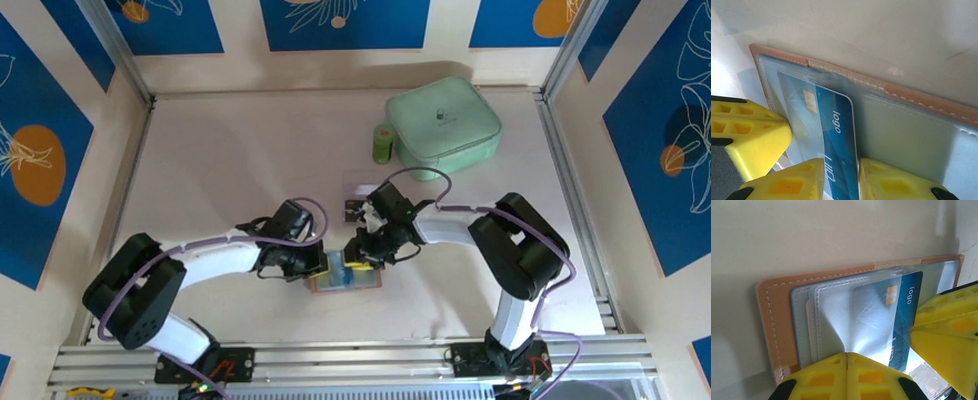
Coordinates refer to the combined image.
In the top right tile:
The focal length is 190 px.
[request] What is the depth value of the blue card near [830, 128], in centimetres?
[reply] 9.1 centimetres
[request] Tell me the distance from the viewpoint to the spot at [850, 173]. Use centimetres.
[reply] 9.5 centimetres
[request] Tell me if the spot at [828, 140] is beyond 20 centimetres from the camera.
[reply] No
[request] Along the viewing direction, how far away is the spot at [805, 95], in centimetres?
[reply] 9.5 centimetres
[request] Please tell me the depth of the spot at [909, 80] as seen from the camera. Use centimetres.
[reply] 6.1 centimetres
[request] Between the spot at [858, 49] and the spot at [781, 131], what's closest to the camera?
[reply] The spot at [858, 49]
